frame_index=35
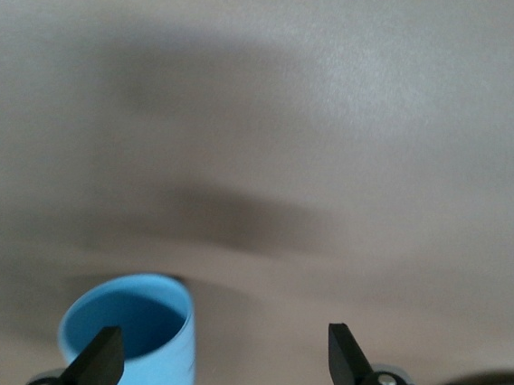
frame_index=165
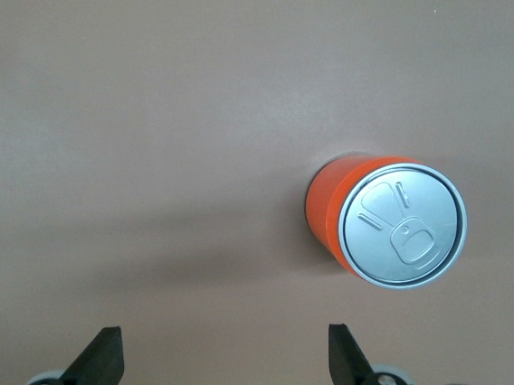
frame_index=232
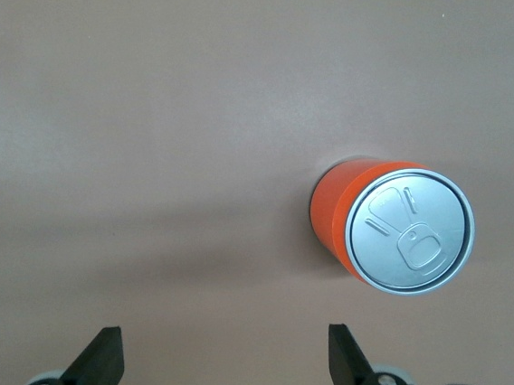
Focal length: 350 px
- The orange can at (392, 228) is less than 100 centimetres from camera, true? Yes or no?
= yes
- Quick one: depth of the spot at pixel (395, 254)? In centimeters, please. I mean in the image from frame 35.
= 22.9
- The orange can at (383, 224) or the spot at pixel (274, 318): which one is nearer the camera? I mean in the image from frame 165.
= orange can at (383, 224)
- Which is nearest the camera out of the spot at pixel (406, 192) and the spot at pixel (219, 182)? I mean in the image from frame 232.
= spot at pixel (406, 192)
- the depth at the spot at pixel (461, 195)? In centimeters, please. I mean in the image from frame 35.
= 21.4
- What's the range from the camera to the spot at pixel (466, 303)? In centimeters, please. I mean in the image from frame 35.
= 23.9
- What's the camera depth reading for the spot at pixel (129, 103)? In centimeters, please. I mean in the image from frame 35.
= 20.4
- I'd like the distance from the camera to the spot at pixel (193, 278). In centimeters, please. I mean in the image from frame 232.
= 65.4
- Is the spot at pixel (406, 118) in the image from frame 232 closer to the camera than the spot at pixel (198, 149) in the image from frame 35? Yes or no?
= no
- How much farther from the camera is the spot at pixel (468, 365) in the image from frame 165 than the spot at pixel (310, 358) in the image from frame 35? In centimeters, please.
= 42.3
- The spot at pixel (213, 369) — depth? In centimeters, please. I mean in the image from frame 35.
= 26.9
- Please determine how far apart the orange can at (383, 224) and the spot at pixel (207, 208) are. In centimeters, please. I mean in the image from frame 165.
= 31.9
